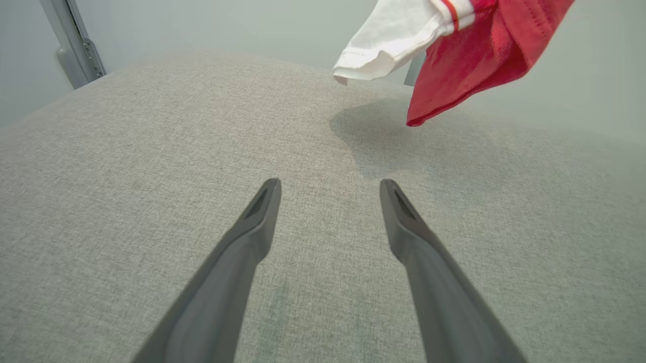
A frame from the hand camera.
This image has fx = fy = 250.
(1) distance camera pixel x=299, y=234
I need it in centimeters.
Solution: The camera is 17.5 centimeters from pixel x=299, y=234.
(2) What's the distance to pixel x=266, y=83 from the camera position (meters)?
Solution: It's about 0.329 meters away.
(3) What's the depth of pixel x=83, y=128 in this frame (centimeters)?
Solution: It's roughly 22.3 centimeters from the lens.
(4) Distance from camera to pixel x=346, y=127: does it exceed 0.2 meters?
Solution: yes
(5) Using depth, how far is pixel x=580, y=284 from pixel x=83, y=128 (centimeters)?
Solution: Estimated: 44.1 centimeters.
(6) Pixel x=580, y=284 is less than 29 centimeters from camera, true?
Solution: yes
